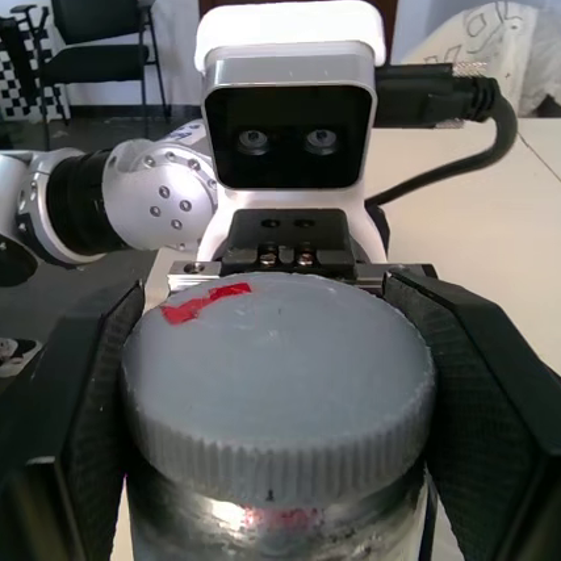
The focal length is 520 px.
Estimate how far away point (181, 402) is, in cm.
6.9
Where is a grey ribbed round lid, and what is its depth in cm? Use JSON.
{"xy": [279, 389], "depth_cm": 7.0}
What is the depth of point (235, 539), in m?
0.07
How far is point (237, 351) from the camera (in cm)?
7.6
